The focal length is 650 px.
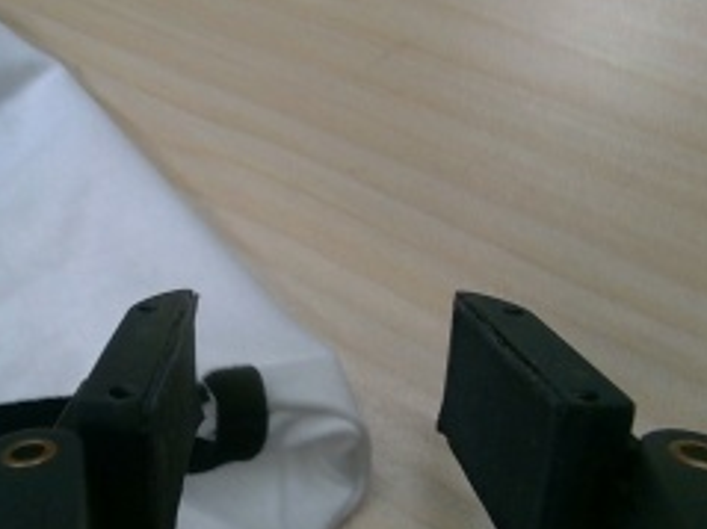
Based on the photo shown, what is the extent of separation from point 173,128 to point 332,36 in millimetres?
59

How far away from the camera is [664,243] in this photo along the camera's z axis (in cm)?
16.8

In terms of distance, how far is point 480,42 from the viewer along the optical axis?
8.01 inches

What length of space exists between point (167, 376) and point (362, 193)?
11.0 cm

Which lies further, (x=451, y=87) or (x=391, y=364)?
(x=451, y=87)

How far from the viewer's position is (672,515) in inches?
2.53

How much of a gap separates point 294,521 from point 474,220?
8.8 cm

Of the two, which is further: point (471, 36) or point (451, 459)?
point (471, 36)

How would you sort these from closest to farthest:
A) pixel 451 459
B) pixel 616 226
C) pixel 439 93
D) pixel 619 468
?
pixel 619 468 < pixel 451 459 < pixel 616 226 < pixel 439 93

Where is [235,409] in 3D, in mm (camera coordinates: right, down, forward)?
(-23, 28, 122)

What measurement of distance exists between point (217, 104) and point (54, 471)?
0.154 m

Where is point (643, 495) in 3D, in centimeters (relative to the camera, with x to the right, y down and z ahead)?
(3.0, 2.4, 7.0)

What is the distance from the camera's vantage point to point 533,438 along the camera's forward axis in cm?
7.8

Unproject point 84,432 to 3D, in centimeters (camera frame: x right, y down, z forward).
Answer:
(-2.9, 1.8, 6.6)

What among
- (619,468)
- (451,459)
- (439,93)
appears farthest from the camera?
(439,93)

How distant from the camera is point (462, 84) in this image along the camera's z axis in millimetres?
196

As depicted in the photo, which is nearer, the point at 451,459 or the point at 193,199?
the point at 451,459

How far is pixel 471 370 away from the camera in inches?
3.73

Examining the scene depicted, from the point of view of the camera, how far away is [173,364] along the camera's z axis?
8.0cm

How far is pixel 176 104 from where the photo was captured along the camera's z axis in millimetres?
197

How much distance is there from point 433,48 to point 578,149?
5.4 cm

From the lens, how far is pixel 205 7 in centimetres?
21.8

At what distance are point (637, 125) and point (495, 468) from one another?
130 mm
